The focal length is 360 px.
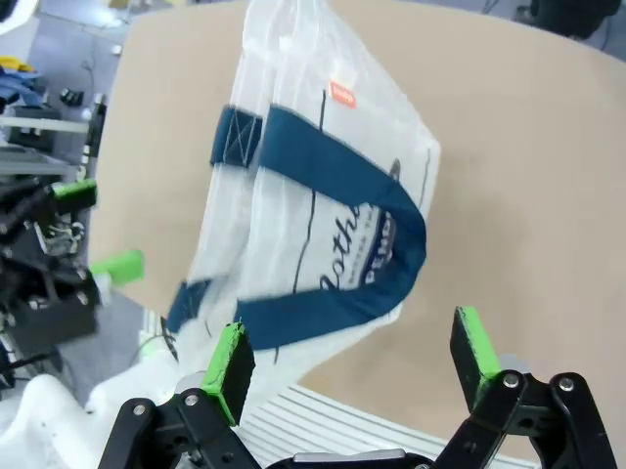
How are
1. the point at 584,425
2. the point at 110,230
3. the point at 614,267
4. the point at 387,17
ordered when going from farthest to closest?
1. the point at 110,230
2. the point at 387,17
3. the point at 614,267
4. the point at 584,425

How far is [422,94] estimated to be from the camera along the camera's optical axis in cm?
44.5

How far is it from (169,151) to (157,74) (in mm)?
197

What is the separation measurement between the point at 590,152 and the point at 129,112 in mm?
873

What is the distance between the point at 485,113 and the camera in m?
0.41

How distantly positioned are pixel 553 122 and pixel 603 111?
0.08 metres

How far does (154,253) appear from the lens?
67.2 cm

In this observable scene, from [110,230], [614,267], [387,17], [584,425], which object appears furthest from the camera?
[110,230]

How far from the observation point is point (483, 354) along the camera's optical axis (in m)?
0.11

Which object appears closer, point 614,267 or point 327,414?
point 614,267

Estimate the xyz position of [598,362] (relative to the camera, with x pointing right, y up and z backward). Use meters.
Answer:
(0.383, -0.156, -0.341)

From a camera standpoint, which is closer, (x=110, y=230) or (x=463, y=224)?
(x=463, y=224)

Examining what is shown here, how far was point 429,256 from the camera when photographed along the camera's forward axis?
44.8cm

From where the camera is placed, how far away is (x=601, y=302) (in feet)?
1.13

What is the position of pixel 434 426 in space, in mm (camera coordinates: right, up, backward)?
(181, -261, -443)

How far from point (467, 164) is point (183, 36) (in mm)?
614

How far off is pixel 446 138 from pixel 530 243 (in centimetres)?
17.5

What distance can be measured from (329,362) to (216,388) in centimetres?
43.4

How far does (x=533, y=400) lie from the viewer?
8.6cm

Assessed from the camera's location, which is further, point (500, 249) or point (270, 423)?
point (270, 423)

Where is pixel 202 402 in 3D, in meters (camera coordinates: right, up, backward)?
(-0.031, -0.046, -0.095)

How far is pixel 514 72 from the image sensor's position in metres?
0.39

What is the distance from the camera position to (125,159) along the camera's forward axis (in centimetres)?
71.7
